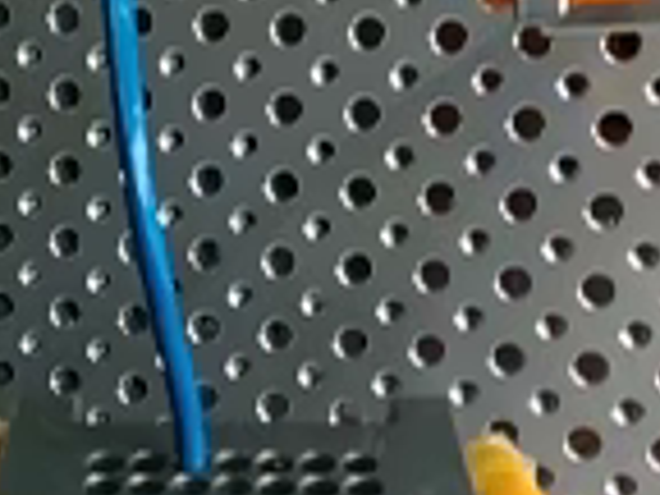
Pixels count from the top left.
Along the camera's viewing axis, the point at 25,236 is 37 cm out.
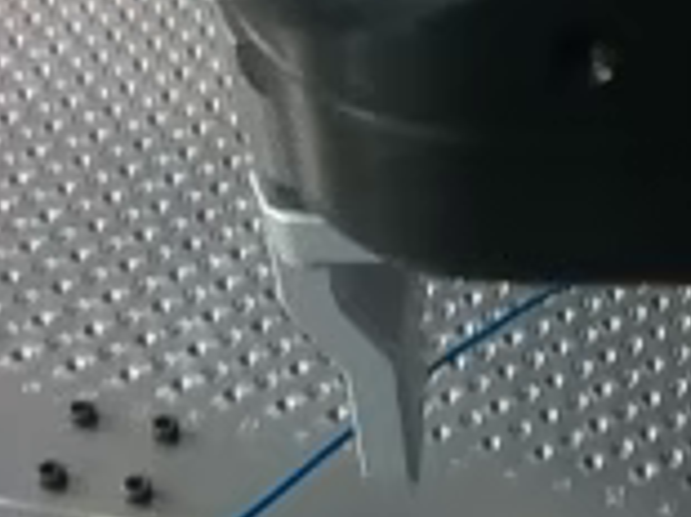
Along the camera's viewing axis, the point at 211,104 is 67 cm out.
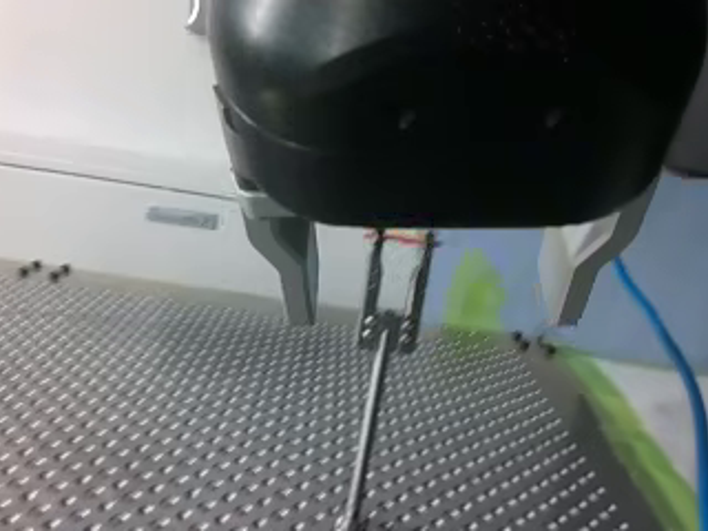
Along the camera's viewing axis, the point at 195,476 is 40 cm out.
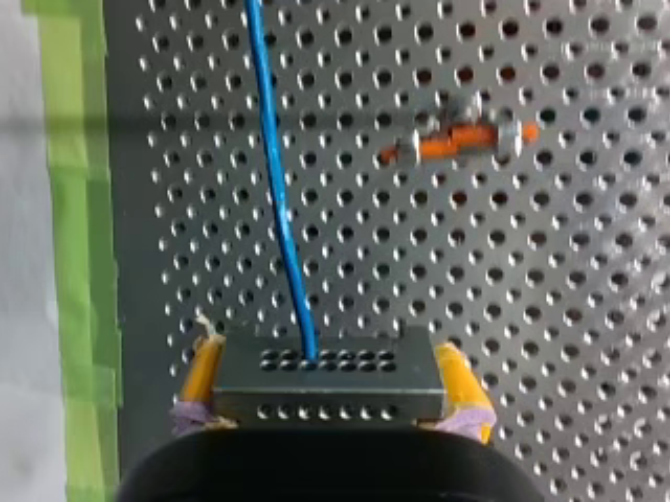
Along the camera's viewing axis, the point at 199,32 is 34 cm out.
